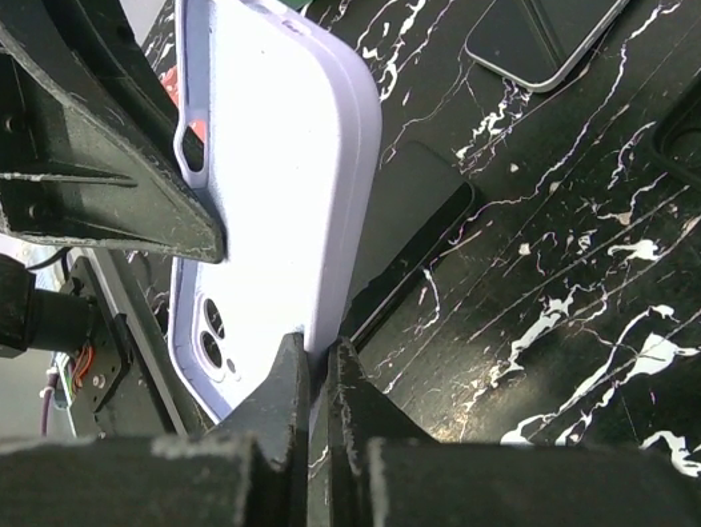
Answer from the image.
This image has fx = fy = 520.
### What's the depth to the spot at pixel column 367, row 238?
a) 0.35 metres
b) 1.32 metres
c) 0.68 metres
a

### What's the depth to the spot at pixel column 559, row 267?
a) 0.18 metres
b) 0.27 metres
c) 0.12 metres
b

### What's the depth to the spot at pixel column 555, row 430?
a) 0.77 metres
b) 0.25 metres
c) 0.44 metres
b

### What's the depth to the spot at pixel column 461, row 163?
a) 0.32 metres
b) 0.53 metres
a

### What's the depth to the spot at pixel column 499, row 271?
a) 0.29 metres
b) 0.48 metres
a

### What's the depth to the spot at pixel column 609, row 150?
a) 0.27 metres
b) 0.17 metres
a

